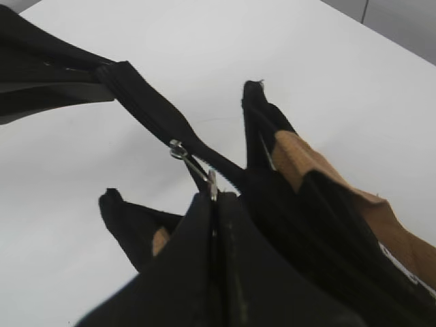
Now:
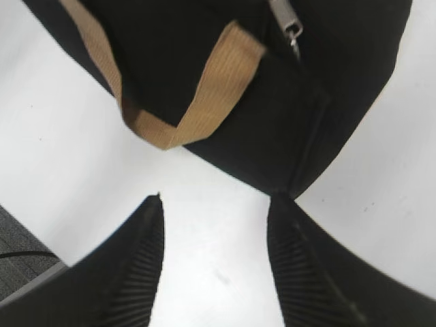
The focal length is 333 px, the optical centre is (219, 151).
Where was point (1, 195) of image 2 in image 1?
out of view
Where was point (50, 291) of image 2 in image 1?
on the gripper
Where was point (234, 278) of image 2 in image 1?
out of view
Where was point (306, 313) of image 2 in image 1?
on the gripper
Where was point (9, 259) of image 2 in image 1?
out of view
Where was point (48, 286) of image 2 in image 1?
on the gripper
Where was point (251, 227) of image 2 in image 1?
out of view
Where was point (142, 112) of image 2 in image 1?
out of view
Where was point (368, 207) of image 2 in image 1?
out of view
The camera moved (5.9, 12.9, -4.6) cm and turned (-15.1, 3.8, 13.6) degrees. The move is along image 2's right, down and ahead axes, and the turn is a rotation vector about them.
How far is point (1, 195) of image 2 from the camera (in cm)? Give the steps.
Same point in image 1: out of view, so can't triangulate
Depth ≈ 37.8 cm
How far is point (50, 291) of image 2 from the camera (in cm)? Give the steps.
Same point in image 1: it moves with the camera, so can't triangulate
Depth ≈ 6.6 cm
